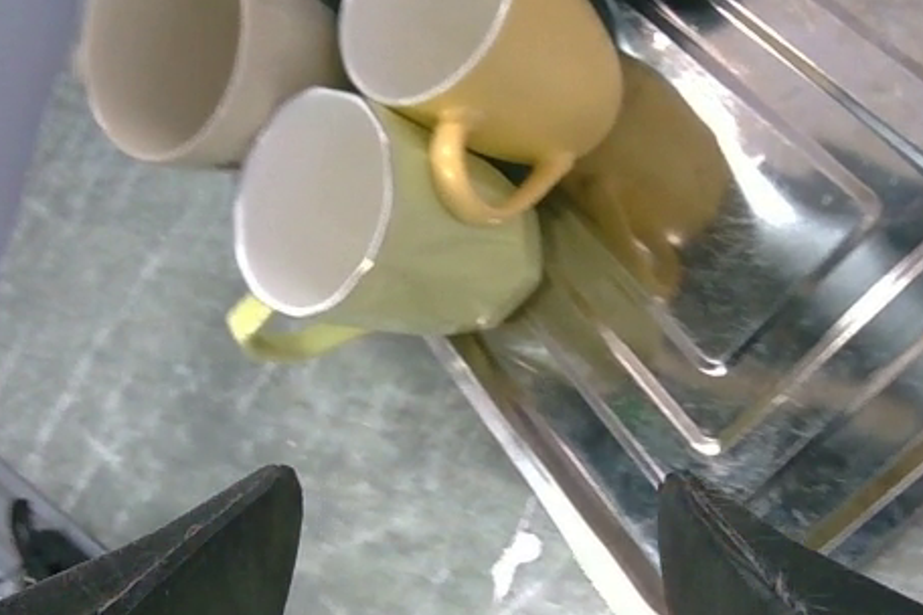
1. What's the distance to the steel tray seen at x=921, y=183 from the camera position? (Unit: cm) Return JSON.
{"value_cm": 31.0}
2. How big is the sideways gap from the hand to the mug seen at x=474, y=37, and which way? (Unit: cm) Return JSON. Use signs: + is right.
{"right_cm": -0.8}
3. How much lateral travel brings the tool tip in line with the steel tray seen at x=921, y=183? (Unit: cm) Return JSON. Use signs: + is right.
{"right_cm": 15.0}
